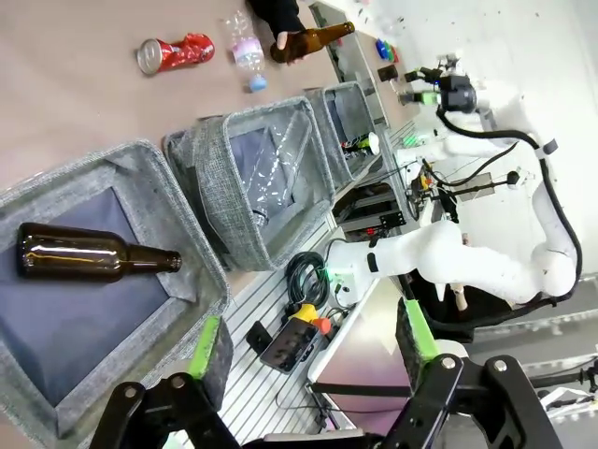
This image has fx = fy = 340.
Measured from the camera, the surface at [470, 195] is 243.1 cm away.
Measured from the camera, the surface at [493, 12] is 221.2 cm away.
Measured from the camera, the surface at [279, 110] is 58.5 cm away.
